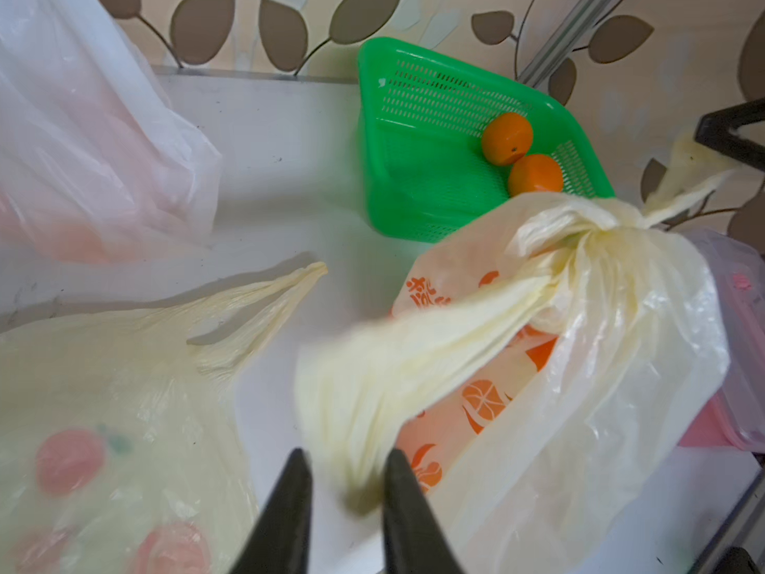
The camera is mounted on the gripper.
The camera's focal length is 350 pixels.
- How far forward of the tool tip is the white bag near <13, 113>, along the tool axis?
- About 16.9 cm.
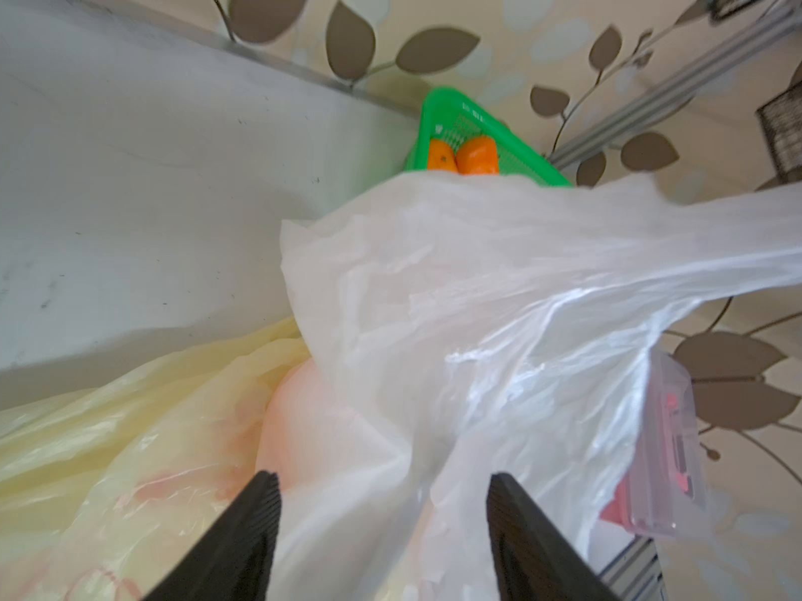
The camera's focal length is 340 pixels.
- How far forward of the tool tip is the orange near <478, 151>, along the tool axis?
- About 42.5 cm.
